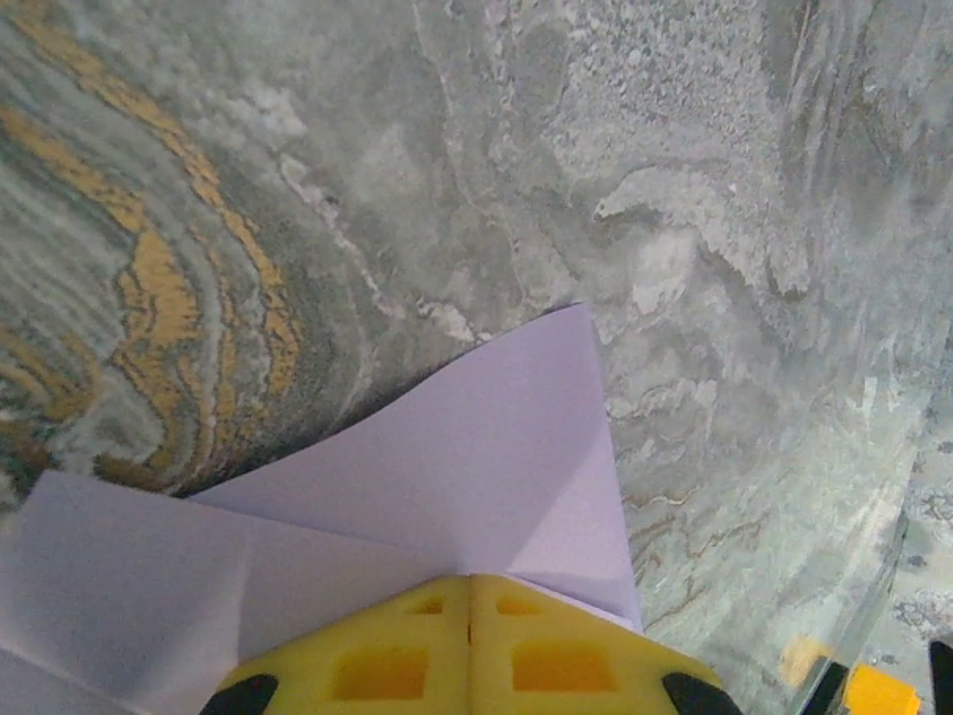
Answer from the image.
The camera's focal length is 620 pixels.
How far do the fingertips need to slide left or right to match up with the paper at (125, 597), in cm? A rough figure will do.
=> 3 to the left
